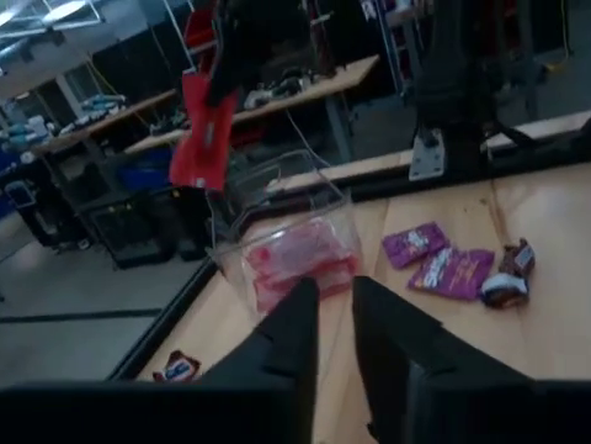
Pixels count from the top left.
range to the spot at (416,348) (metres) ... 0.07
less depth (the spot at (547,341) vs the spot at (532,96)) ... spot at (547,341)
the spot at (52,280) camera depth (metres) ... 3.25
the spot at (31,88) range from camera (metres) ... 4.67
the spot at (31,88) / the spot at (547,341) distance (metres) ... 5.73
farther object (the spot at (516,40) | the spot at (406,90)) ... spot at (406,90)
